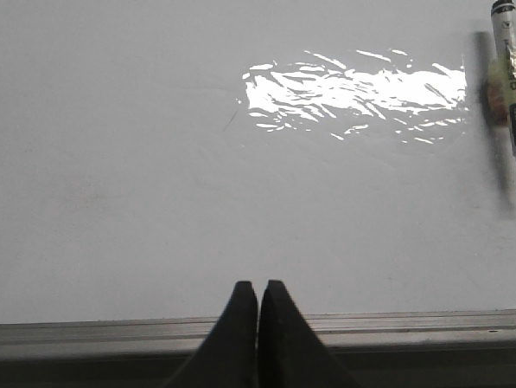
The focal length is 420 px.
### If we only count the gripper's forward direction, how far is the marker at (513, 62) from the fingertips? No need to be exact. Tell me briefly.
About 20 centimetres along the axis.

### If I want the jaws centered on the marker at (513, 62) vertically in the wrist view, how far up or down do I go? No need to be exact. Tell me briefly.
5 centimetres up relative to the gripper axis.

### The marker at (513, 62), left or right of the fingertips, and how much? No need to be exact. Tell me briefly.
Looks like 17 centimetres to the right.

